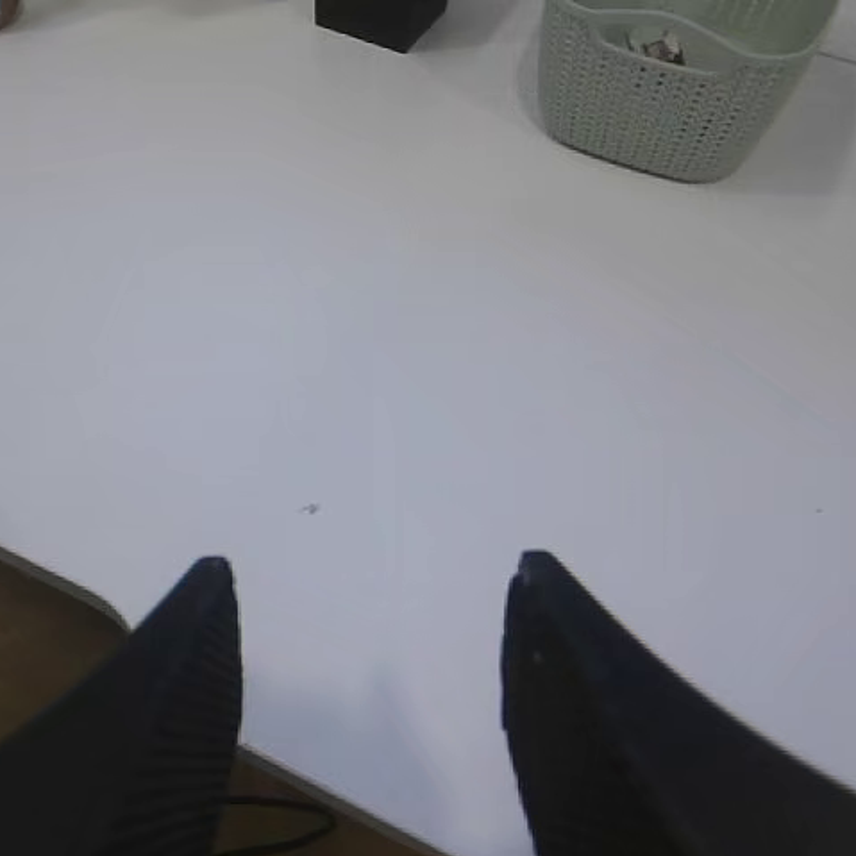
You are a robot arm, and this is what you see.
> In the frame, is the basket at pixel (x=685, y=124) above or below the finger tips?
The basket at pixel (x=685, y=124) appears above the finger tips in the frame.
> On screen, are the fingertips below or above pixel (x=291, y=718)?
In the picture, the fingertips are above pixel (x=291, y=718).
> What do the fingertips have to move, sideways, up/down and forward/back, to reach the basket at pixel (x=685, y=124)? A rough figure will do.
The fingertips need to go 18 centimeters right, 1 centimeter up and 40 centimeters forward.
